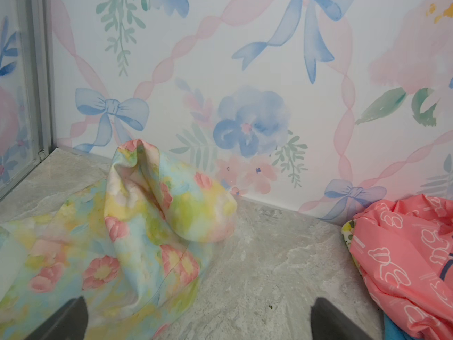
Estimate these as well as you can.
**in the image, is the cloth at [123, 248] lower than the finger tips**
no

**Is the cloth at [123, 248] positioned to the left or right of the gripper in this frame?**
left

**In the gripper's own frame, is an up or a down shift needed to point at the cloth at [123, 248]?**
down

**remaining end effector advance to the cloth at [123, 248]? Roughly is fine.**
12 cm

